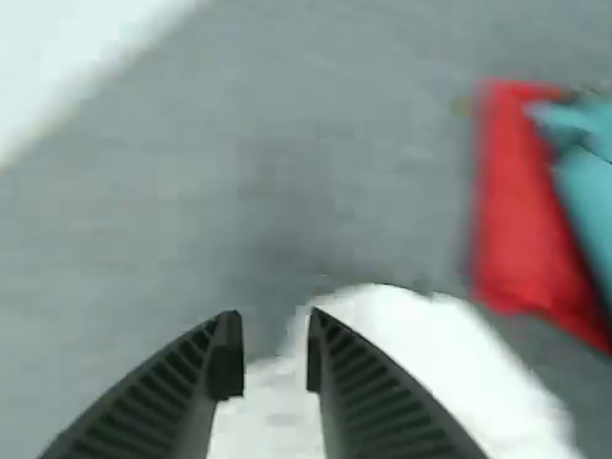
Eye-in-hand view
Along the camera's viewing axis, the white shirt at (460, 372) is 0.235 m out.
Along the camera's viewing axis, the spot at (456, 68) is 0.354 m out.
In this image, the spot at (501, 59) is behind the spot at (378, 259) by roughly 0.057 m.
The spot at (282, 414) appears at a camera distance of 0.263 m.
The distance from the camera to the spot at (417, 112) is 0.341 m.
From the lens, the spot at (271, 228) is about 0.310 m away.
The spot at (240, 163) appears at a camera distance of 0.332 m.
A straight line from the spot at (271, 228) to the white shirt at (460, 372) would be 0.128 m long.
